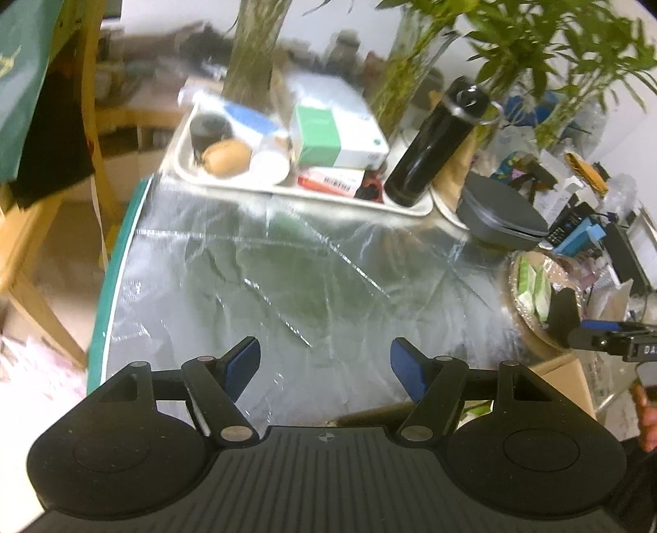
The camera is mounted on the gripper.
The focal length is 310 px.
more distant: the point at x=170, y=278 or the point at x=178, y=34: the point at x=178, y=34
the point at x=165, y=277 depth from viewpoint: 29.8 cm
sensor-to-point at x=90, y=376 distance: 21.6 cm
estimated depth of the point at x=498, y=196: 50.0 cm
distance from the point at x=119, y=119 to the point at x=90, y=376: 63.5 cm
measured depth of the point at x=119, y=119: 54.1 cm
